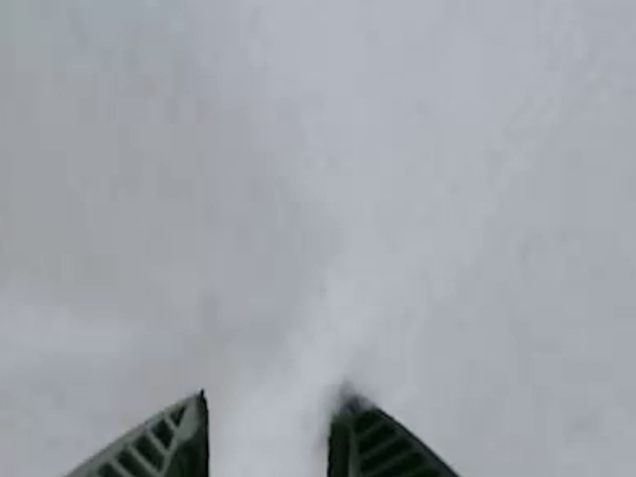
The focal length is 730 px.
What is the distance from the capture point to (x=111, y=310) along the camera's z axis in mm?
140

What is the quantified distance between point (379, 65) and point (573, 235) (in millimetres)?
53

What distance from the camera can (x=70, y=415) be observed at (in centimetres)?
13.8

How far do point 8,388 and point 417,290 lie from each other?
8.3cm

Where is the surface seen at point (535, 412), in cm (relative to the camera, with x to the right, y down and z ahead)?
(4.5, 3.6, 15.7)

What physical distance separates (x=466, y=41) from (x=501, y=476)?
0.090 meters

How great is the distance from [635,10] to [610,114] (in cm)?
2.2

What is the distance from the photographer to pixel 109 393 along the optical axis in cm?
13.9

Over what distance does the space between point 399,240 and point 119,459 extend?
0.072 metres

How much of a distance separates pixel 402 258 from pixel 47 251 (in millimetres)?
70

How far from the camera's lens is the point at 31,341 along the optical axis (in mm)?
136

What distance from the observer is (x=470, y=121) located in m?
0.155

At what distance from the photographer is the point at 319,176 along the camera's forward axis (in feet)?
0.487

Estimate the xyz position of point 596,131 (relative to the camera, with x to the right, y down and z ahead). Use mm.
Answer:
(57, -22, 161)

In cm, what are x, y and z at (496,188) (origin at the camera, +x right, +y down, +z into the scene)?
(3.6, -1.0, 15.6)

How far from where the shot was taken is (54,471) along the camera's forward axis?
13.7cm

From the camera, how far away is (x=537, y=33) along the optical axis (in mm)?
158

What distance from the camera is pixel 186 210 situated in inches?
5.63
